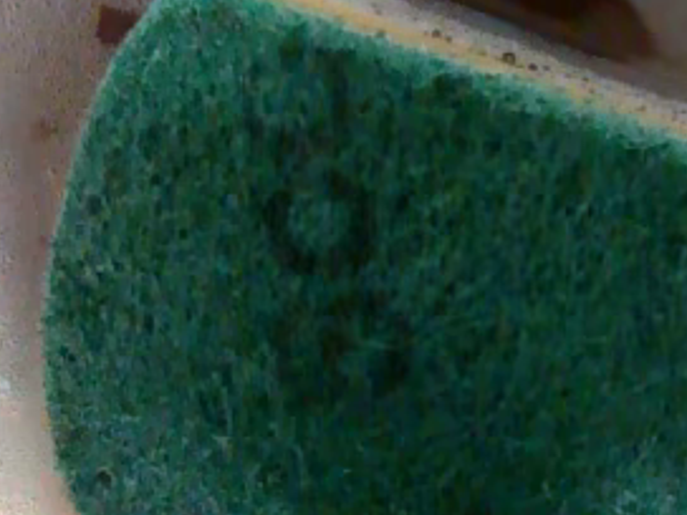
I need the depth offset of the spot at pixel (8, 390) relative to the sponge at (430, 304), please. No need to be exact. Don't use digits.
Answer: three centimetres
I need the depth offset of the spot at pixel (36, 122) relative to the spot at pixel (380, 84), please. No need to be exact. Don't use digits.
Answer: three centimetres
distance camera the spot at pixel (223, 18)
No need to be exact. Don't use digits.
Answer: six centimetres
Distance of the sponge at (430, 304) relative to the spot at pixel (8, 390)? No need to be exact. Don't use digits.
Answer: six centimetres
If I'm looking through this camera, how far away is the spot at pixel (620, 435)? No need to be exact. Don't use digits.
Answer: six centimetres
